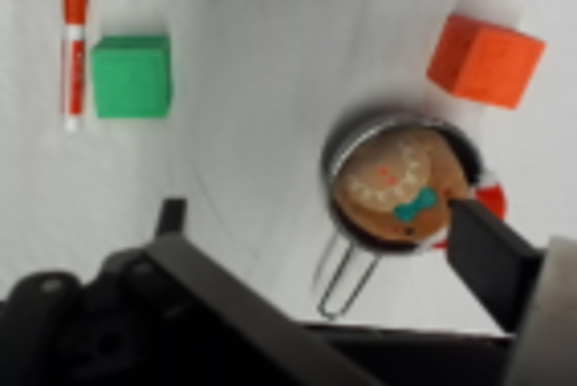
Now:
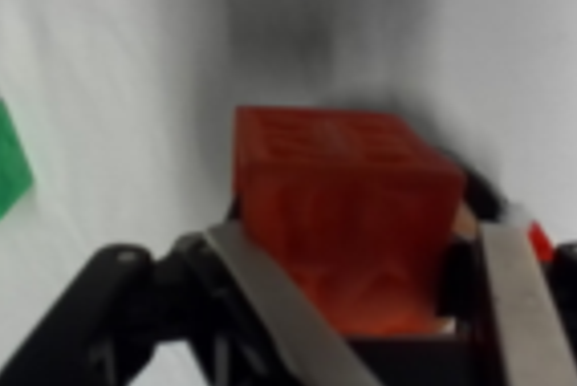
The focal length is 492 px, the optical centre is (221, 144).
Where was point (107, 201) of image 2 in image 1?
[217, 121]
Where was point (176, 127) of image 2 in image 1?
[280, 81]
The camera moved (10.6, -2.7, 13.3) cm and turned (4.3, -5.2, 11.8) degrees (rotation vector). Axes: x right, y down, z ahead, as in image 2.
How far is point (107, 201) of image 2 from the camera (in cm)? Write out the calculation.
Match in image 1: (217, 121)
Lens distortion: small
With the camera's turn undone = (217, 121) rotated by (-4.3, 5.2, -11.8) degrees = (261, 154)
Shift in x = 261 − 107 = 154 px
Pixels from centre = 261 − 221 = 40 px
Depth = (focal length × move right − pixels from centre × move ahead) ÷ shift = (492 × 10.6 − 40 × 13.3) ÷ 154 = (5215.2 − 532) ÷ 154 = 4683.2 ÷ 154 = 30.4 cm
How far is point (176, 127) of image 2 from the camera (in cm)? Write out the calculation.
Match in image 1: (280, 81)
Lens distortion: small
With the camera's turn undone = (280, 81) rotated by (-4.3, 5.2, -11.8) degrees = (314, 102)
Shift in x = 314 − 176 = 138 px
Pixels from centre = 314 − 221 = 93 px
Depth = (focal length × move right − pixels from centre × move ahead) ÷ shift = (492 × 10.6 − 93 × 13.3) ÷ 138 = (5215.2 − 1236.9) ÷ 138 = 3978.3 ÷ 138 = 28.8 cm
